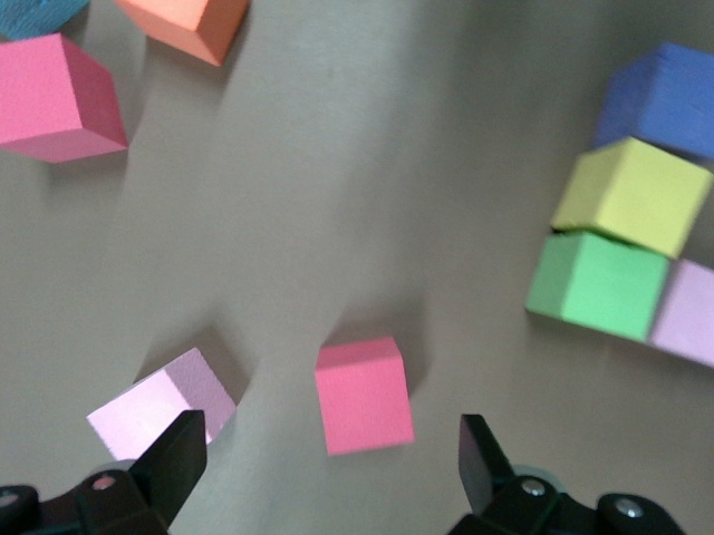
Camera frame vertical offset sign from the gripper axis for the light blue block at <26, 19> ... up
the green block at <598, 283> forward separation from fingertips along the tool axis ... 128 millimetres
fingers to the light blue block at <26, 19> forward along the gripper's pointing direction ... 169 millimetres
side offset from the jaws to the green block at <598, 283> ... right 170 millimetres
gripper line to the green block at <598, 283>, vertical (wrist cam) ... up 44 millimetres
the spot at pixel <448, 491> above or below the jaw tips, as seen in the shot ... below
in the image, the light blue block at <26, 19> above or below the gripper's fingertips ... above
